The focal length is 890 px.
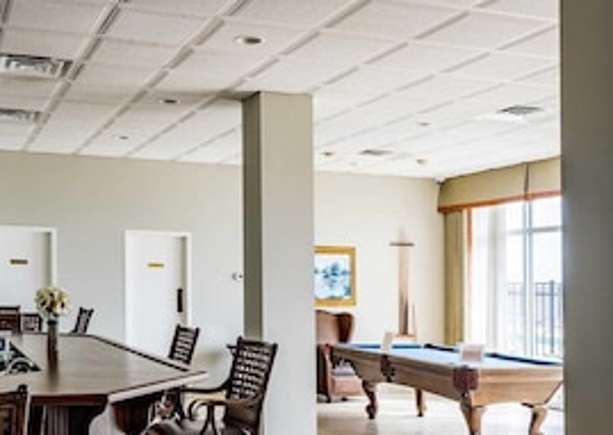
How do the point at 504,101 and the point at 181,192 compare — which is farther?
the point at 181,192

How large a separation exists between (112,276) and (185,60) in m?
4.99

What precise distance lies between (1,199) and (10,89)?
339cm

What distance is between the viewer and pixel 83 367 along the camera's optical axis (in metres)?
3.80

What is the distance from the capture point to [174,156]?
1025cm

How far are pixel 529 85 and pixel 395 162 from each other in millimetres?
4060

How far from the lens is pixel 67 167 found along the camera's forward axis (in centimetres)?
1031

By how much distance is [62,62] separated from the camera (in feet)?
19.9

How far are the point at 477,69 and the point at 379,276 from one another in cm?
595

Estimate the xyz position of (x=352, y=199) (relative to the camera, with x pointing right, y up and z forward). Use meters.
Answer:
(0.60, 0.22, 11.83)

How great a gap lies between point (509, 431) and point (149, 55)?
5373mm

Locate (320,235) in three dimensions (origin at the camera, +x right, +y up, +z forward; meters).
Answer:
(0.18, -0.26, 11.68)

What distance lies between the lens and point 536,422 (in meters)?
7.99

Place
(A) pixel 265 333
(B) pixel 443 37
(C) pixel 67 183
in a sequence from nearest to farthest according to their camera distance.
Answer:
1. (B) pixel 443 37
2. (A) pixel 265 333
3. (C) pixel 67 183

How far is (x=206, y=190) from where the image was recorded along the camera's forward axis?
10936 millimetres

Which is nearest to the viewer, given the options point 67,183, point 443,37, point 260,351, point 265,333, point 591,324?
point 591,324

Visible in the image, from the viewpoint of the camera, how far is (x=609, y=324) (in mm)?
3219

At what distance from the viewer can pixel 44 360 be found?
4250mm

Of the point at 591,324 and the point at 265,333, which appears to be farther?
the point at 265,333

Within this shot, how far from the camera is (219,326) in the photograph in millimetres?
10859

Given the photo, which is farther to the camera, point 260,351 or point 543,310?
point 543,310

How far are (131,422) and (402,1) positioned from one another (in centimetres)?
262

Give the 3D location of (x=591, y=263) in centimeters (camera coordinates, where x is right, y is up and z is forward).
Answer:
(106, -17, 333)
